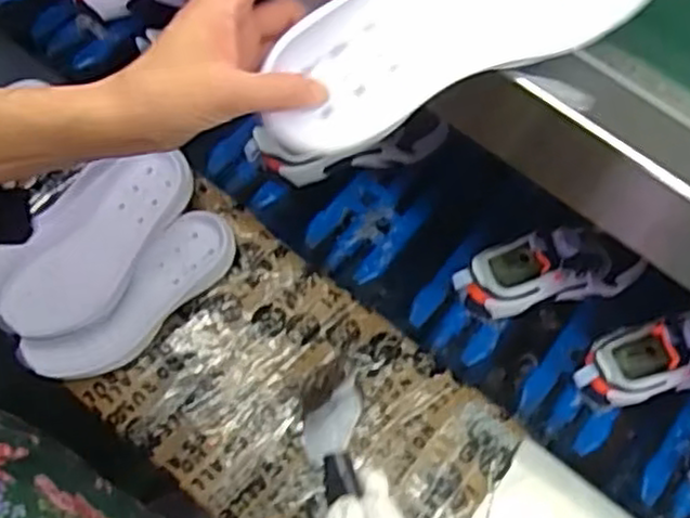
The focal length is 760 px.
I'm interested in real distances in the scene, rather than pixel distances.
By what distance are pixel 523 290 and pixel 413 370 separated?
5.15 inches

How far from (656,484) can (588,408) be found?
0.308ft

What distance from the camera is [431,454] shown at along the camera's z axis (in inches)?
27.68

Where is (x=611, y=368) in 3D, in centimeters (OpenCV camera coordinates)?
(24.0, 9.9, 68.2)

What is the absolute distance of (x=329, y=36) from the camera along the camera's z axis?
0.406 m

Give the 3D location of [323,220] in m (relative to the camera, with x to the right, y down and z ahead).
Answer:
(-0.023, -0.041, 0.816)

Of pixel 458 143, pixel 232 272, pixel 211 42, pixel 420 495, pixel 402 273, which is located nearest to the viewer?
pixel 211 42

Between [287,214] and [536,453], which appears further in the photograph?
[287,214]

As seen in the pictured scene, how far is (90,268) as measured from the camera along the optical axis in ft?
2.368

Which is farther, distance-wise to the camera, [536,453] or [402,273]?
[402,273]

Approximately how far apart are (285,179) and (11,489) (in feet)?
1.394

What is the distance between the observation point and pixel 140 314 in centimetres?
72.8

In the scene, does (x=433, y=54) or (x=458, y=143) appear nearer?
(x=433, y=54)

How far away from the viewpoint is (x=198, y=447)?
70.0cm

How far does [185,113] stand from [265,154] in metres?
0.390

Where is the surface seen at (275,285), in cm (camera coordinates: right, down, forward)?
(-6.9, 2.6, 75.8)

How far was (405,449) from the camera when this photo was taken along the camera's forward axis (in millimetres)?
704

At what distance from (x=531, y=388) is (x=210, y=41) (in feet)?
1.712

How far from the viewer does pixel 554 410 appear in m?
0.745

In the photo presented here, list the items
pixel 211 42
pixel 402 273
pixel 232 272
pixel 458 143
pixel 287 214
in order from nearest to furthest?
pixel 211 42 < pixel 232 272 < pixel 458 143 < pixel 402 273 < pixel 287 214

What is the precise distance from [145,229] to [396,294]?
37.9 centimetres

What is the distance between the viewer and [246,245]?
77.1 cm

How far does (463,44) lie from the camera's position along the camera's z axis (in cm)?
39.4
